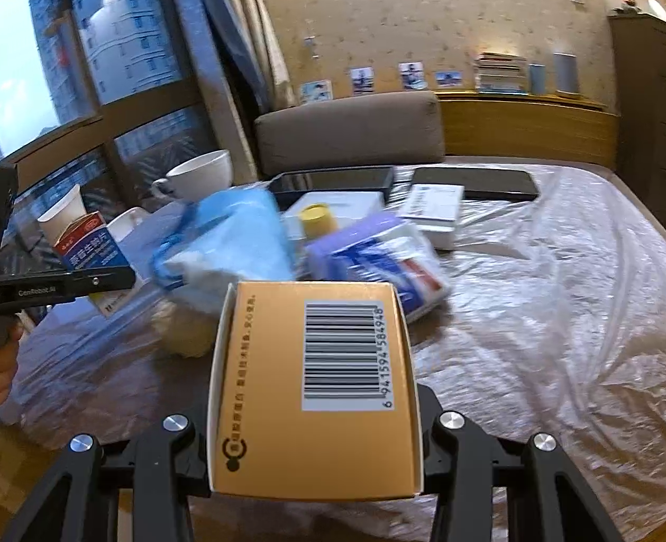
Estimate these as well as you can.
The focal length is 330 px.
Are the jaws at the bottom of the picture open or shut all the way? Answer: They are open, with a box sitting between them.
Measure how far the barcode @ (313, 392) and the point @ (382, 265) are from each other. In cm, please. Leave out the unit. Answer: 12.2
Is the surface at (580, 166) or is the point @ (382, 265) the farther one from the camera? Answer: surface at (580, 166)
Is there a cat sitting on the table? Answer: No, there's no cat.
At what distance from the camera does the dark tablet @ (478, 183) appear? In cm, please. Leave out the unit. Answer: 30.8
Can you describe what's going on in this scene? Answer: A gripper is working over a table covered in shiny clear plastic, with a cardboard box right in front of the camera. Behind it are a blue plastic bag, a purple package, a white cup and some flat dark devices. A window is on the left, and a shelf with books and small pictures runs along the back wall.
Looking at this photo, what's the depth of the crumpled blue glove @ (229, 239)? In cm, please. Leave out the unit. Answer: 18.3
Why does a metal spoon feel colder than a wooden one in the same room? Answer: Metal conducts heat away from your hand faster than wood does.
